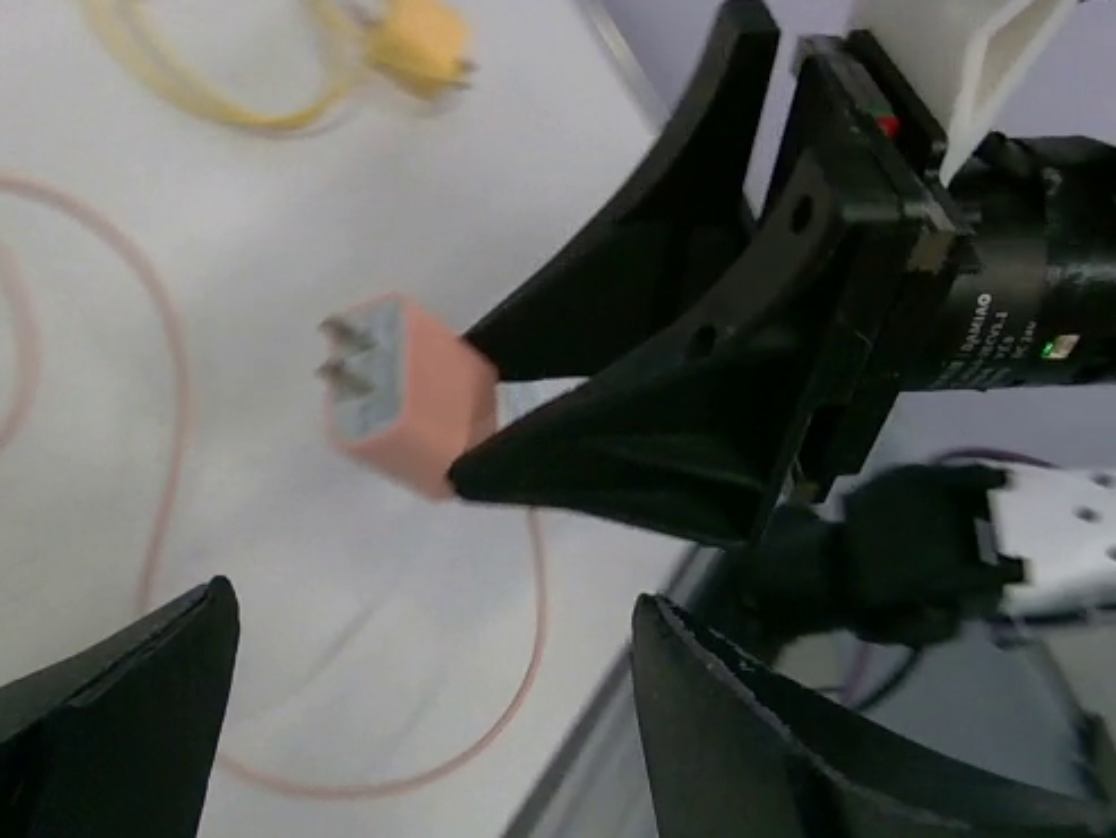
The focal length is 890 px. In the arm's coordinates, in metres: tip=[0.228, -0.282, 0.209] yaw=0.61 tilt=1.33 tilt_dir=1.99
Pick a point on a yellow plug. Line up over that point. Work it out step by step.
Yellow plug: pixel (417, 44)
Spot straight below the gripper: (88, 726)
Error right in the image ≈ 0.094 m
Error up in the image ≈ 0.347 m
Image right, in the arm's axes = (cos(yaw), sin(yaw)) = (cos(0.61), sin(0.61)) = (0.820, 0.573)
Image up, in the arm's axes = (-sin(yaw), cos(yaw)) = (-0.573, 0.820)
Move = error right × image right + error up × image up = 0.094 × (0.820, 0.573) + 0.347 × (-0.573, 0.820) = (-0.122, 0.338) m
New position = tip + move = (0.228, -0.282) + (-0.122, 0.338) = (0.106, 0.056) m
Length of the move = √((-0.122)² + 0.338²) = 0.359 m
Lined up already (within 0.02 m)? 0.359 ≥ 0.02, so no
